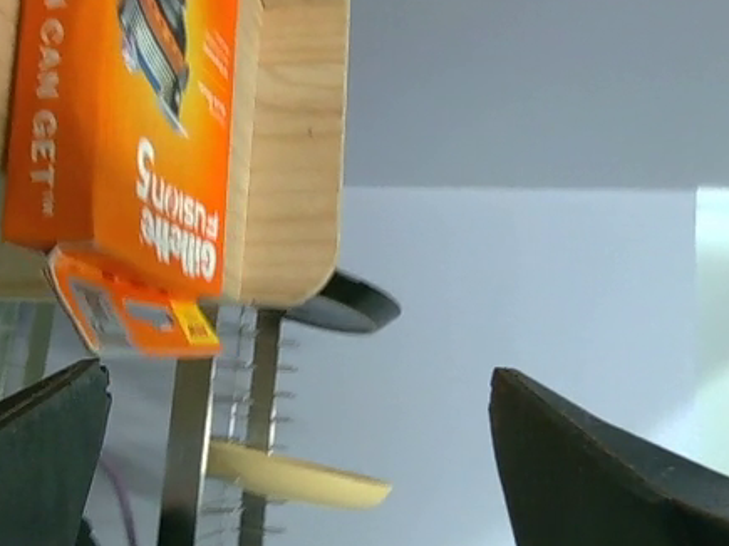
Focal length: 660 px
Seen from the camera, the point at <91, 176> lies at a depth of 148 millimetres.
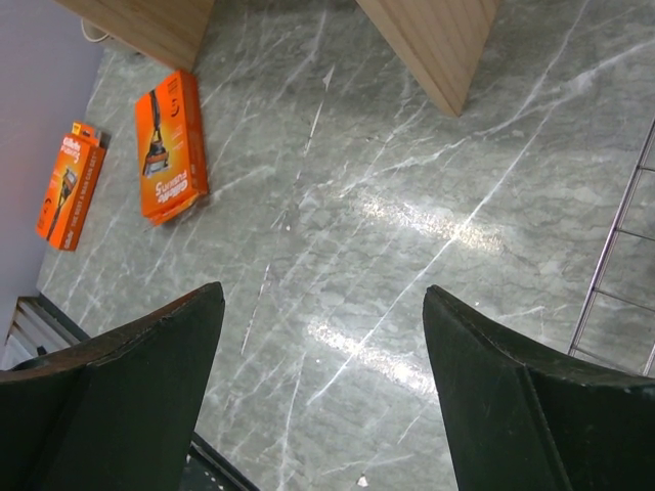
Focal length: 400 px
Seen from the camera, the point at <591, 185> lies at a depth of 283 millimetres.
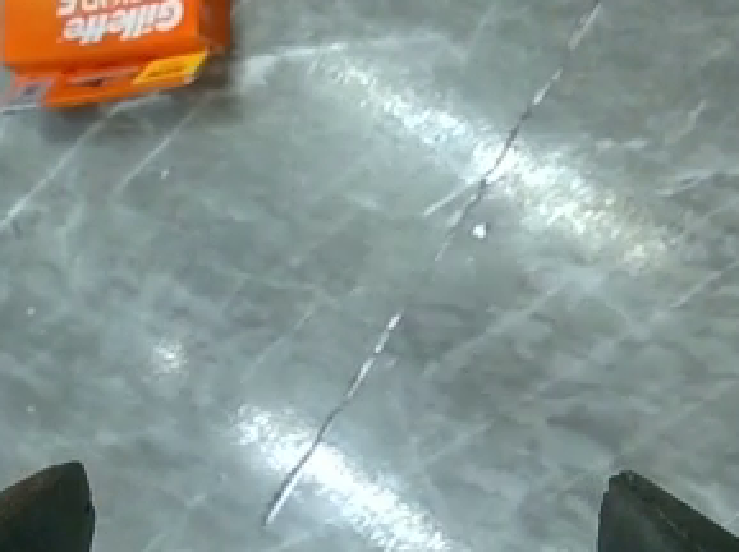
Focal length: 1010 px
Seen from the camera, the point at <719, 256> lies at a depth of 360 millimetres.
